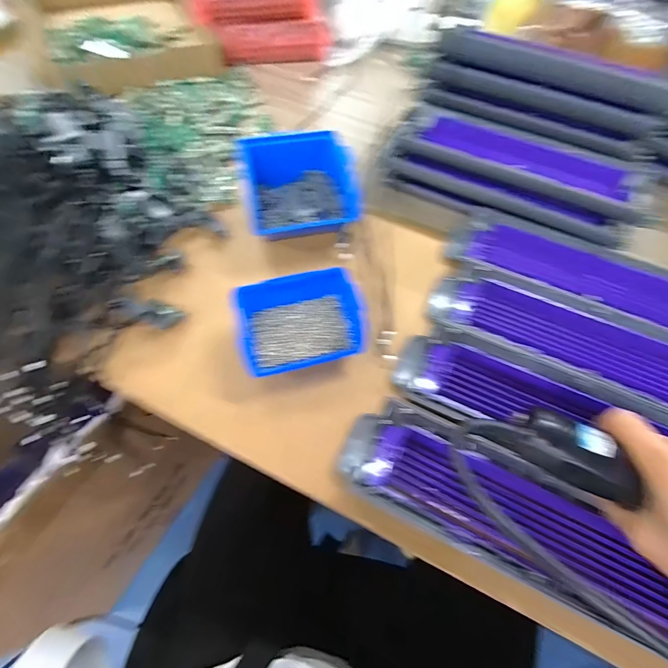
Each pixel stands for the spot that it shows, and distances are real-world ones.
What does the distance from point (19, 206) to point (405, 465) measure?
43.5 centimetres

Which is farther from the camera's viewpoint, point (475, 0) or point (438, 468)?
point (475, 0)

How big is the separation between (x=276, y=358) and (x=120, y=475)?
485mm

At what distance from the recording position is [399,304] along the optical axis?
14.38 inches

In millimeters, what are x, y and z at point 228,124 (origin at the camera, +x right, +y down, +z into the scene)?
(-162, -321, 521)

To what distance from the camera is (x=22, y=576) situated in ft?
1.655

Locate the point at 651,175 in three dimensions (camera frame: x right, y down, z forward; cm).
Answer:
(35.0, -17.5, 37.6)

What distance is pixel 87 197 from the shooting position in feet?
1.210

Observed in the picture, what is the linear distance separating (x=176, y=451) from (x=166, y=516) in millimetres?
204

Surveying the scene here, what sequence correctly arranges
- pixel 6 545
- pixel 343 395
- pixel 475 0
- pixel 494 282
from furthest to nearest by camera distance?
pixel 475 0
pixel 6 545
pixel 494 282
pixel 343 395

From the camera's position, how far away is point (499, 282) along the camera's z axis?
34.9 centimetres

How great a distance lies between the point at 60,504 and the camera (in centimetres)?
51.4

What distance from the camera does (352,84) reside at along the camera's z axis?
0.606 metres

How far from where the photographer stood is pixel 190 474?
0.844 metres

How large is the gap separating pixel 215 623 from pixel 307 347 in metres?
0.455

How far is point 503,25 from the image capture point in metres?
0.564

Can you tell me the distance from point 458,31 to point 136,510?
3.081 feet

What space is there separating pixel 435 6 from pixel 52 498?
41.40 inches

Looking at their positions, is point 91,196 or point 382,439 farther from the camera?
point 91,196

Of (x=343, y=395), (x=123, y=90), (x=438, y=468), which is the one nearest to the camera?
(x=438, y=468)

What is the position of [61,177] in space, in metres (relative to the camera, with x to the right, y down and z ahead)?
(-0.280, -0.161, 0.350)

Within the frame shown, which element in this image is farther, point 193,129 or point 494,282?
point 193,129

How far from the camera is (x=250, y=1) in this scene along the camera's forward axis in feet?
1.826
